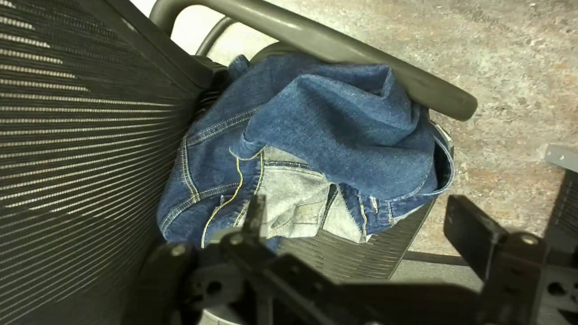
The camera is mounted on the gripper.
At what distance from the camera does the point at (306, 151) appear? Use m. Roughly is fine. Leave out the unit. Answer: 0.30
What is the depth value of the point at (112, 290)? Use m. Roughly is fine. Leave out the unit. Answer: 0.51
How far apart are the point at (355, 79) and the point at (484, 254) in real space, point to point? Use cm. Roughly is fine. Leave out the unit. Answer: 22
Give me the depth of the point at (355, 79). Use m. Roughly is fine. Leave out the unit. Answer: 0.31
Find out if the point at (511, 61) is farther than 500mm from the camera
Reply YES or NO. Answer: YES.
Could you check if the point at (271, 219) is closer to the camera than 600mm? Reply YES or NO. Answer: YES.
